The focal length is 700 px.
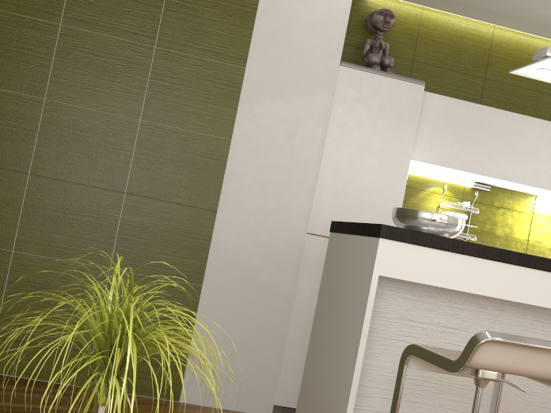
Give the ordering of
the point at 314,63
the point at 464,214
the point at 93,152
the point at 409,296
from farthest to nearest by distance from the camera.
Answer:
the point at 464,214 → the point at 314,63 → the point at 93,152 → the point at 409,296

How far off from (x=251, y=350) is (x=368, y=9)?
2.33 meters

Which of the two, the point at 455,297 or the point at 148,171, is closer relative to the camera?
the point at 455,297

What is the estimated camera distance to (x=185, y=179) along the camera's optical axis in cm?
390

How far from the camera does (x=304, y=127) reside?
405cm

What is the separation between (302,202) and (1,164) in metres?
1.67

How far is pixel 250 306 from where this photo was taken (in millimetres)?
3977

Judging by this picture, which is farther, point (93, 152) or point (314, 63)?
point (314, 63)

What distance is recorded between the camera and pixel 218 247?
3.94 meters

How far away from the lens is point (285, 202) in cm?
402

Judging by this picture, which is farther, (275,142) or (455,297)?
(275,142)

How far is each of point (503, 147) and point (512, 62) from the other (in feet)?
2.44

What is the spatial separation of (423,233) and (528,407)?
973 millimetres

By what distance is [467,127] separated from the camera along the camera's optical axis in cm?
441

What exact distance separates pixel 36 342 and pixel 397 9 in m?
3.07

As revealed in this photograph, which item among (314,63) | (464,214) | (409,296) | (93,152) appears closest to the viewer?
(409,296)

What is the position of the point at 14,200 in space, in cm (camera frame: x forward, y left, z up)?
(370, 140, 3)

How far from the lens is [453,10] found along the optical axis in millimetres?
4599

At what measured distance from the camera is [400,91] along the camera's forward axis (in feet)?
13.7

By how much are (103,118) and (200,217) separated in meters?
0.76

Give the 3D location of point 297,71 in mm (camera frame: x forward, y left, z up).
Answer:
(4037, -124, 775)

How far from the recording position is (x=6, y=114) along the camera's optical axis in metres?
3.69

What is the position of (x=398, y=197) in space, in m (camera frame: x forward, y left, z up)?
(4.17, -0.72, 0.05)
